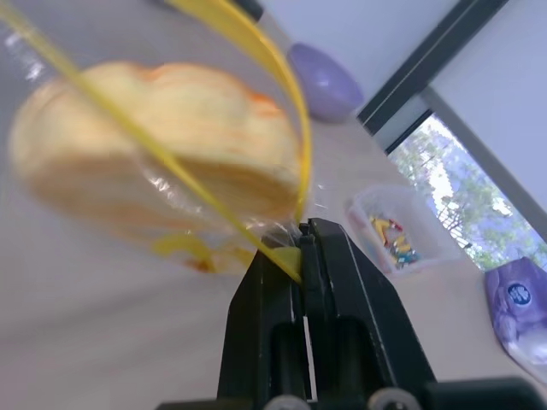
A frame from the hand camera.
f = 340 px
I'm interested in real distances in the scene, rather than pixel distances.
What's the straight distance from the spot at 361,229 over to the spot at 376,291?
30.5 cm

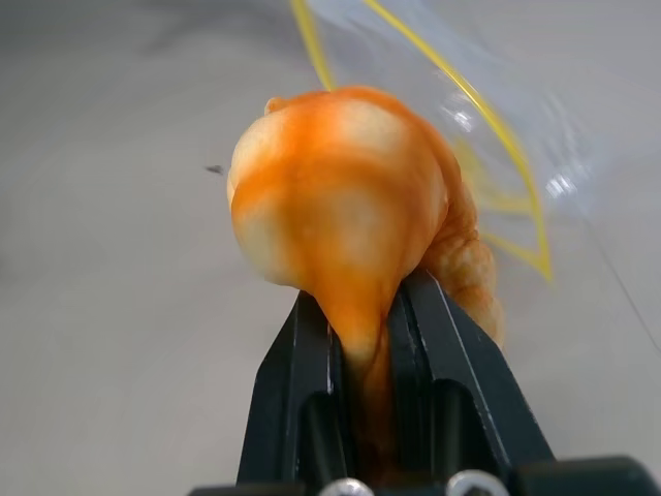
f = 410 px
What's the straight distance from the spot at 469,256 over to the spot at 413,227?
3.8 cm

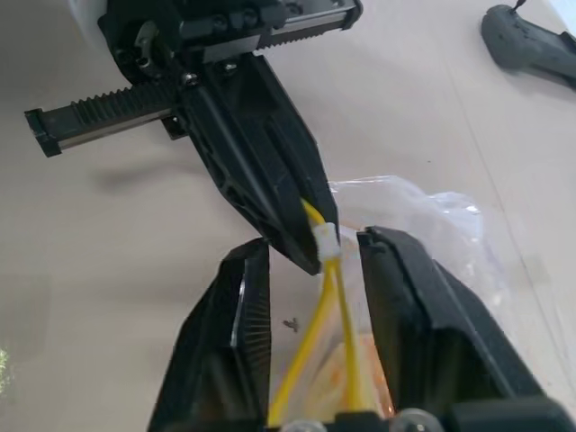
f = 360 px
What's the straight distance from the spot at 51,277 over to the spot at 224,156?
7.8 cm

